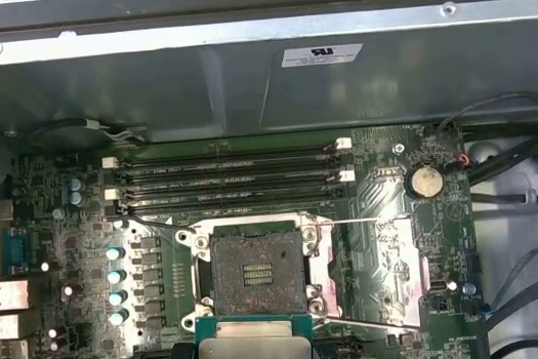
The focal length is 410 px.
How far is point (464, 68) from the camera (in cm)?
17.8
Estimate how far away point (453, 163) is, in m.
0.262
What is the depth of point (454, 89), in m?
0.210
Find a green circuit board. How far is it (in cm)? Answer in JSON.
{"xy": [388, 260], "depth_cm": 26.2}
